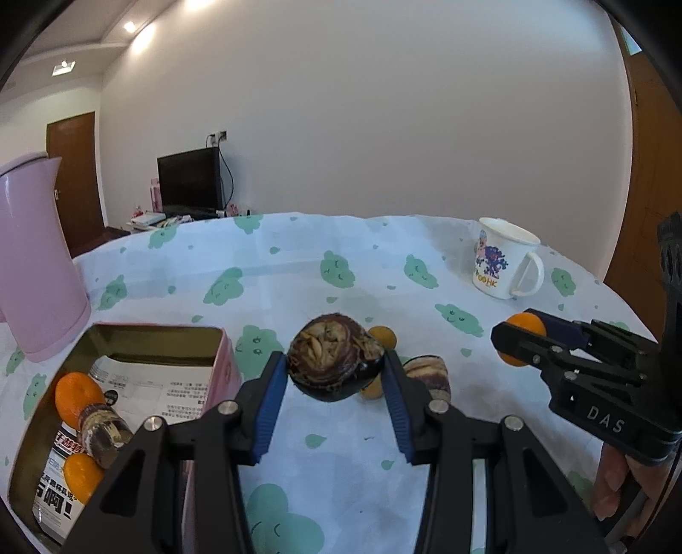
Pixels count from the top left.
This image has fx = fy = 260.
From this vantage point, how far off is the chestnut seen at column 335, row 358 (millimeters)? 106 mm
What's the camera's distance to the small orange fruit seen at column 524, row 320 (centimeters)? 14.0 cm
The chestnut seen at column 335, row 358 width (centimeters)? 3.7 cm
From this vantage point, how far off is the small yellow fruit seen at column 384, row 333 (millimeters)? 219 mm
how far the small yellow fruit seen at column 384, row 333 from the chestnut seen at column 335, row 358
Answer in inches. 4.8 in
